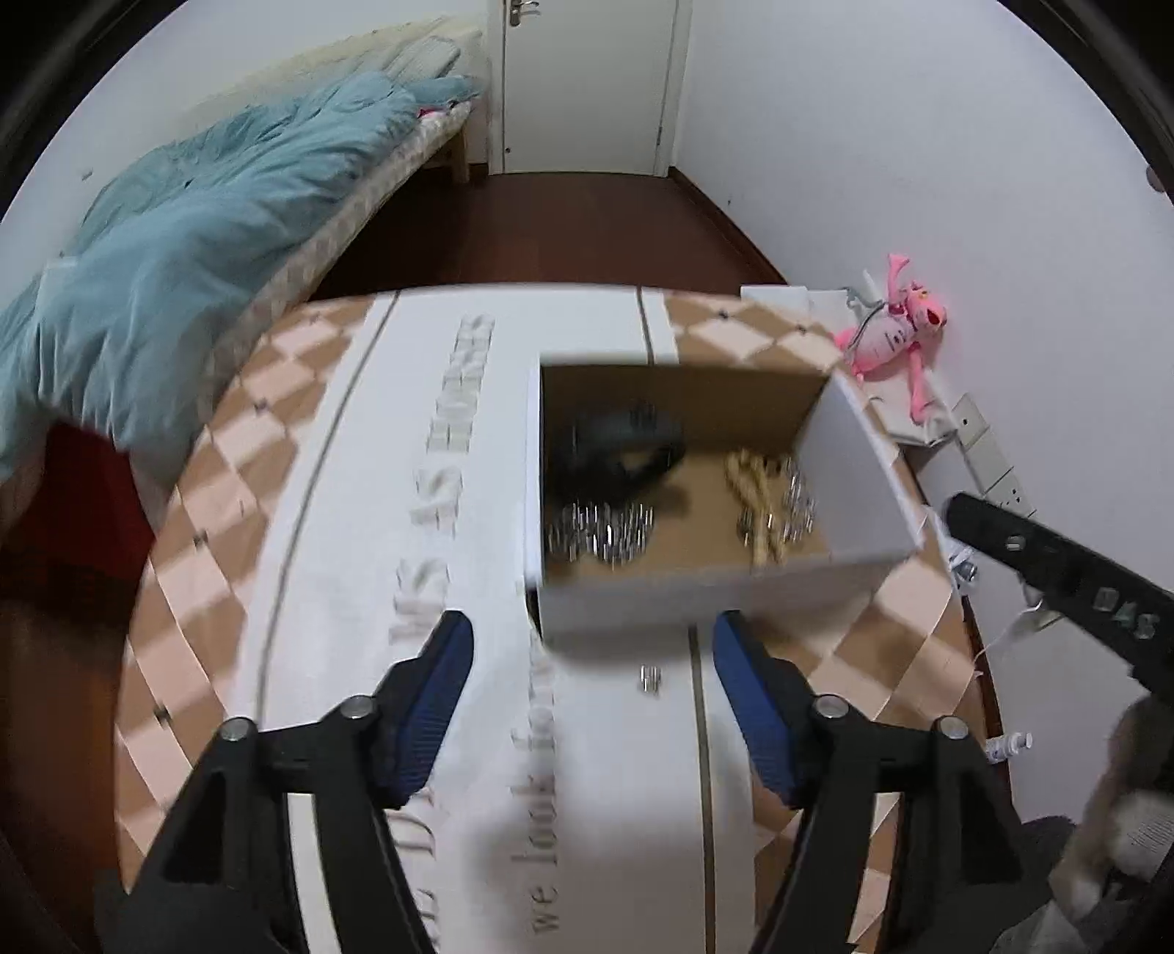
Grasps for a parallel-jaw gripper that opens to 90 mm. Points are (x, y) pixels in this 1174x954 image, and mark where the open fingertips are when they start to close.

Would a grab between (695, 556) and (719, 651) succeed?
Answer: Yes

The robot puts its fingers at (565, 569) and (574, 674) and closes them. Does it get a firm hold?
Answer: No

